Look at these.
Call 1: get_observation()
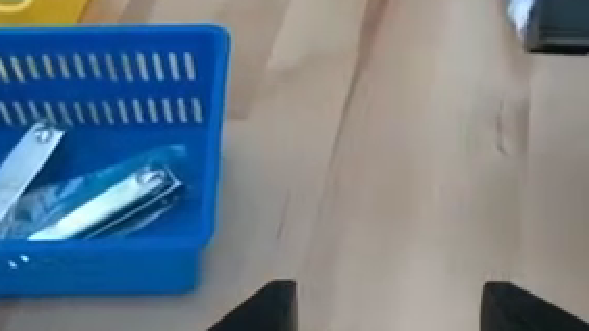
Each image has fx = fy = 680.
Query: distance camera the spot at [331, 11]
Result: 39.0 centimeters
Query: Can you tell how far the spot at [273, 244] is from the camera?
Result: 29.5 centimeters
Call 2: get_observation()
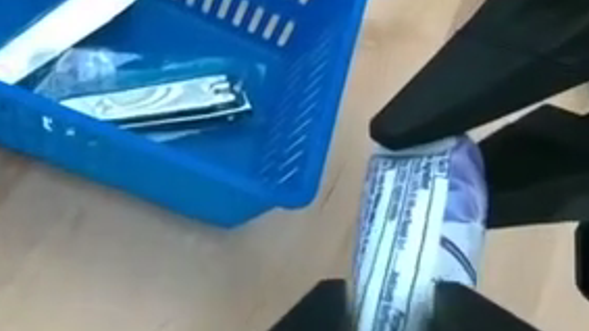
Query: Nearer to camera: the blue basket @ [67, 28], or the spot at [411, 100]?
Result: The spot at [411, 100]
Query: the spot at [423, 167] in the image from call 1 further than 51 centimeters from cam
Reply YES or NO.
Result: NO
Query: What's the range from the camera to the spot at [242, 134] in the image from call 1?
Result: 33.5 centimeters
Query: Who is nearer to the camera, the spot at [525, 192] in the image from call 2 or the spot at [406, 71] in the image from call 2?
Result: The spot at [525, 192] in the image from call 2
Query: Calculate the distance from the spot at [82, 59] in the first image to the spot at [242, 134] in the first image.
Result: 8.1 centimeters
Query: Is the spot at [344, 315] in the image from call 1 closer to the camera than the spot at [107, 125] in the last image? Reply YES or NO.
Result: NO
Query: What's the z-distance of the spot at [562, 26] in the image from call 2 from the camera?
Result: 14.2 centimeters
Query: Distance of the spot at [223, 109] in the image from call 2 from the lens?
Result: 26.8 centimeters
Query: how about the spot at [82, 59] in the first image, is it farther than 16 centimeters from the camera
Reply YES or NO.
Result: YES
